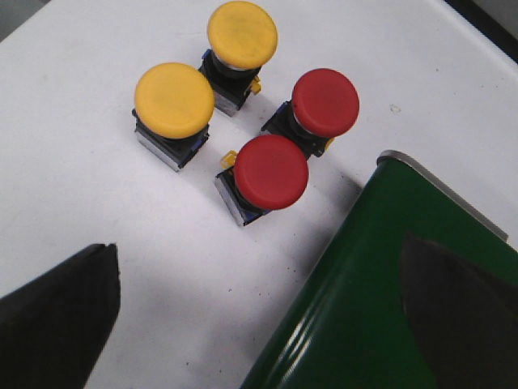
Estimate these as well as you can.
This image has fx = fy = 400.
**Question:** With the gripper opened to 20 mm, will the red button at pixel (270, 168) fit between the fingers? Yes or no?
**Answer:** No

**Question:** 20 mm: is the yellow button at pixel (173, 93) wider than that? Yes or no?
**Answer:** Yes

